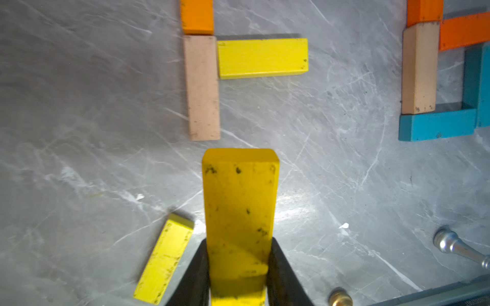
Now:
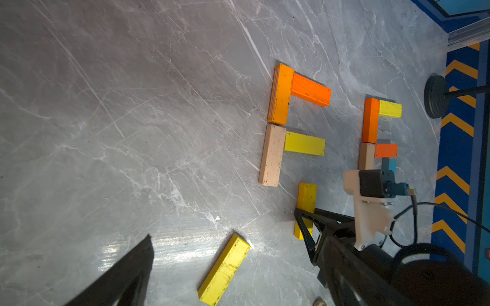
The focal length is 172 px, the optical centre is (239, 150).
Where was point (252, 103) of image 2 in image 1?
[150, 11]
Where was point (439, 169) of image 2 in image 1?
out of view
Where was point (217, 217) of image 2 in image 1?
[139, 195]
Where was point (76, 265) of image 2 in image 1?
out of view
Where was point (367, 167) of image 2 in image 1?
[419, 75]
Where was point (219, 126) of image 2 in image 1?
[102, 63]
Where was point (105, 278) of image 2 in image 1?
on the gripper
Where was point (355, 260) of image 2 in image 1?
on the gripper
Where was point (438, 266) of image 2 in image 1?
moved
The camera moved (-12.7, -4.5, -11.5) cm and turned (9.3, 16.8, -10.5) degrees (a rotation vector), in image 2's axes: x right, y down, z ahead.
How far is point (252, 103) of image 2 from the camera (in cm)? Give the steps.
In image 1: (150, 11)
Lens distortion: small, but non-square pixels can throw off triangulation
Depth by eye: about 26.5 cm
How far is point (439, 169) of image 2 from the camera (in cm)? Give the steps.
In image 1: out of view, so can't triangulate
Depth by eye: about 55.7 cm
